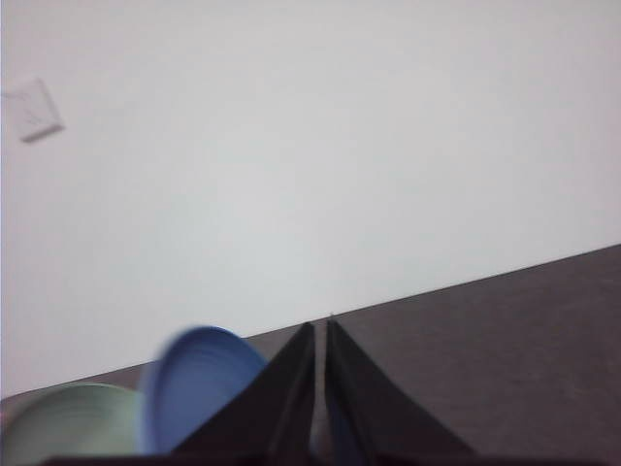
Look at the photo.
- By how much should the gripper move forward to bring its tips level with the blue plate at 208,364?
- ~217 millimetres
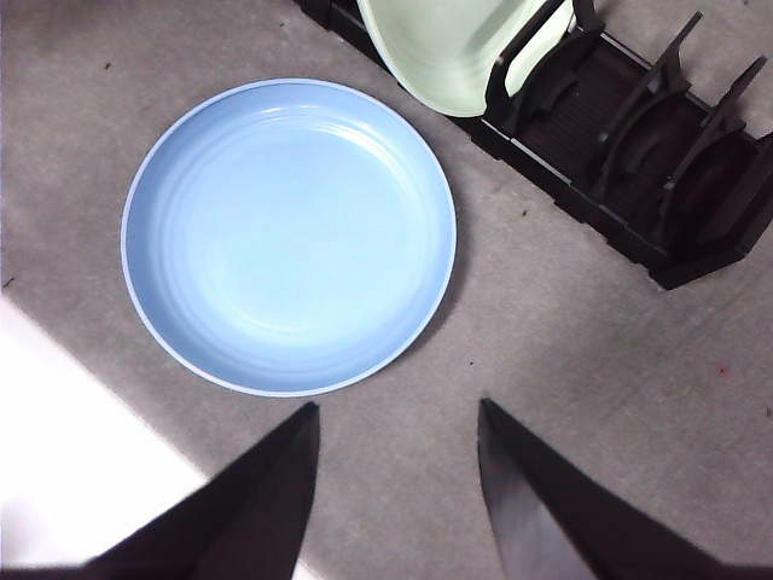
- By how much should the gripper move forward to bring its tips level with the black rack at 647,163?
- ~264 millimetres
